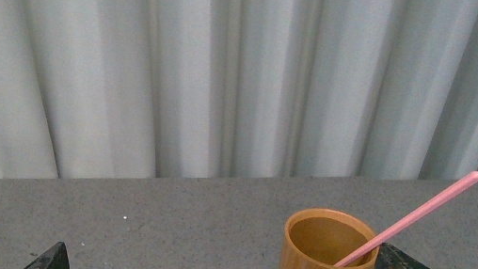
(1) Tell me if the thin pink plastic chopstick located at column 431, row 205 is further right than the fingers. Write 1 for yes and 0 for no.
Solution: 1
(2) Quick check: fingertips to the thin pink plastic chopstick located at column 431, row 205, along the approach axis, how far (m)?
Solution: ~0.159 meters
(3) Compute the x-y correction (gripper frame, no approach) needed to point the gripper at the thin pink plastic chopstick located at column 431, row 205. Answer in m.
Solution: 0.183 meters to the right, 0.099 meters down
